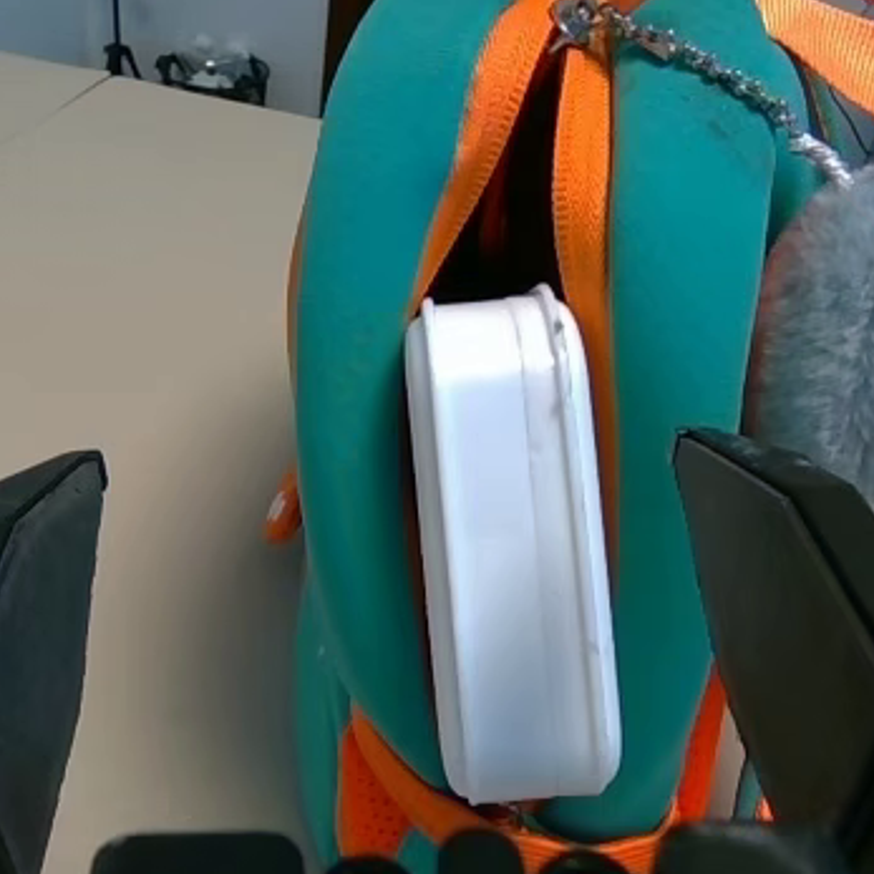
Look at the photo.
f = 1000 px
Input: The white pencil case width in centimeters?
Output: 2.8
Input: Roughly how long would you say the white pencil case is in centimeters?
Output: 8.3
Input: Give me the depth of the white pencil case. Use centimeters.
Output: 15.7
